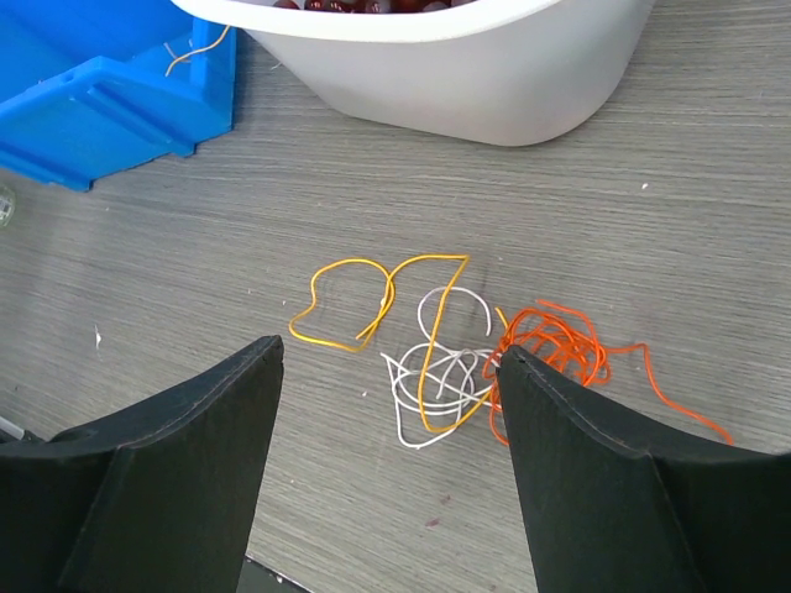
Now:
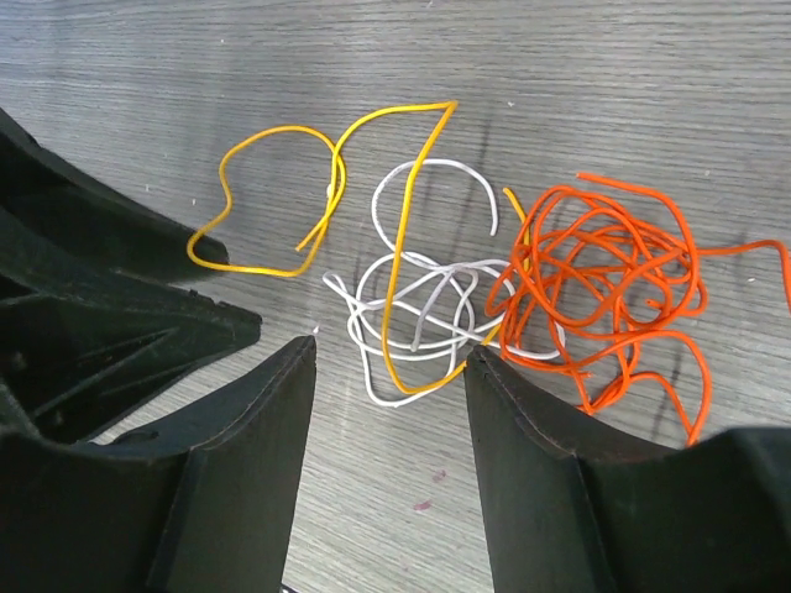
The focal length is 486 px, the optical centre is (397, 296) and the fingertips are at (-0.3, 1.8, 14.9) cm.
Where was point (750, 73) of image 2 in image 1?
[631, 254]
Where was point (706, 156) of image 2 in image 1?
[610, 296]
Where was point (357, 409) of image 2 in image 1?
[389, 451]
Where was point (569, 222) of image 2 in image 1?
[533, 329]
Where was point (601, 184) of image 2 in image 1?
[551, 308]
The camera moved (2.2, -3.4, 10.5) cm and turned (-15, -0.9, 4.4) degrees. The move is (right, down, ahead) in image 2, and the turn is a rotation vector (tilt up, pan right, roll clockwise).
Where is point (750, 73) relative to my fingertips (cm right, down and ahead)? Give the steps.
Match in image 1: (631, 254)
Lens distortion: small
Corrected for the turn = (631, 254) rotated by (15, 0.9, -4.4) degrees = (647, 99)
Parallax in x = 647 - 750 = -103 px
Pixels from centre = 647 - 397 = 250 px
Depth = (focal length * move right - pixels from centre * move ahead) / parallax = (486 * 2.2 - 250 * 10.5) / (-103) = (1069.2 - 2625) / (-103) = -1555.8 / (-103) = 15.1 cm
Right of the camera: about 11.2 cm
Down from the camera: about -7.0 cm
Offset = (right, down, depth) - fingertips = (11.2, -7.0, 15.1) - (-0.3, 1.8, 14.9) = (11.5, -8.8, 0.2) cm
If I closed now, would that point be between the fingertips? no
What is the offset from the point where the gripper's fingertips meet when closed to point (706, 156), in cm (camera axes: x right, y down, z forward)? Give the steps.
Match in image 1: (610, 296)
Lens distortion: small
Corrected for the turn = (610, 296) rotated by (15, 0.9, -4.4) degrees = (622, 148)
Parallax in x = 622 - 706 = -84 px
Pixels from centre = 622 - 397 = 225 px
Depth = (focal length * move right - pixels from centre * move ahead) / parallax = (486 * 2.2 - 225 * 10.5) / (-84) = (1069.2 - 2362.5) / (-84) = -1293.3 / (-84) = 15.4 cm
Right of the camera = (x - centre x) * depth / focal length = (706 - 397) * 15.4 / 486 = 9.8 cm
Down from the camera = (y - centre y) * depth / focal length = (156 - 296) * 15.4 / 486 = -4.4 cm
Offset = (right, down, depth) - fingertips = (9.8, -4.4, 15.4) - (-0.3, 1.8, 14.9) = (10.1, -6.2, 0.5) cm
If I closed now, would that point be between the fingertips? no
